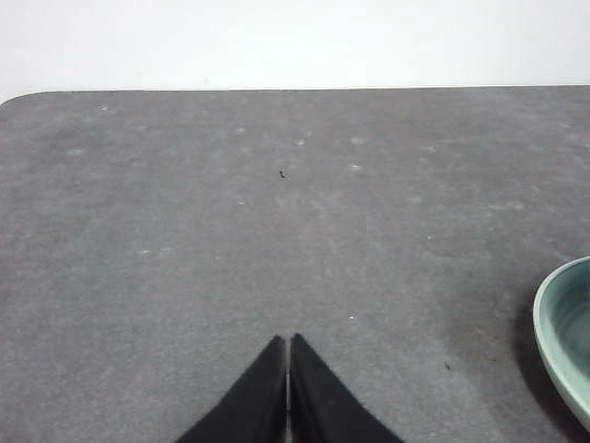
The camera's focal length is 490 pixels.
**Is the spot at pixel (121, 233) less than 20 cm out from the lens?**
No

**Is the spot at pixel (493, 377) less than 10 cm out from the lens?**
No

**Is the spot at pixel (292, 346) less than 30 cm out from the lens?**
Yes

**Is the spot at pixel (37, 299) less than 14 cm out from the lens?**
No

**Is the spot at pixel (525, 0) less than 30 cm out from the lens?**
No

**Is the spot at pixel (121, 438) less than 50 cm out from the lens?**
Yes

